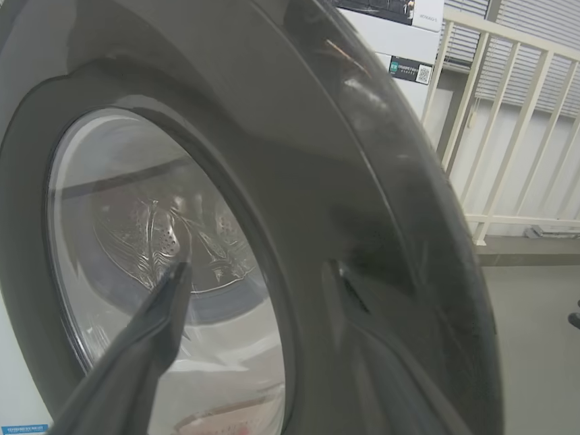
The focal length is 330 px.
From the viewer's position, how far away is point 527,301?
1.379 metres

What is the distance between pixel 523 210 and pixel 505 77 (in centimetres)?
72.8

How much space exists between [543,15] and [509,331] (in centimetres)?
124.9

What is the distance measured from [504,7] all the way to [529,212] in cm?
97.8

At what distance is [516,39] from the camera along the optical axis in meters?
1.242

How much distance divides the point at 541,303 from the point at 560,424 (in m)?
0.691

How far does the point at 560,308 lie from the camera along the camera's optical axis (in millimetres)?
1359

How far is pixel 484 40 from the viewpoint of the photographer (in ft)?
4.181

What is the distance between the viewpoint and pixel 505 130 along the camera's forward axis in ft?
5.025

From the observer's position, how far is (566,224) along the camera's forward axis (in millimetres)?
1835

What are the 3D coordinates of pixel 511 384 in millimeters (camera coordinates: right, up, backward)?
(581, -440, -903)

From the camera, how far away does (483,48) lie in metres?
1.287

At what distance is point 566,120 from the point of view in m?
1.522

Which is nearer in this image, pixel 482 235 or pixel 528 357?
pixel 528 357

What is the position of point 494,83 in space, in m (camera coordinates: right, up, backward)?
(0.822, 0.543, -1.388)

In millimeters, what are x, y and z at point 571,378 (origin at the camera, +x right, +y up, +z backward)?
(798, -456, -975)

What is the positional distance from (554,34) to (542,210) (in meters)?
0.826

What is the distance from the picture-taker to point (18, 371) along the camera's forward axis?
0.406m

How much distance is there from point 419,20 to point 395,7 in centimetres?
3.8
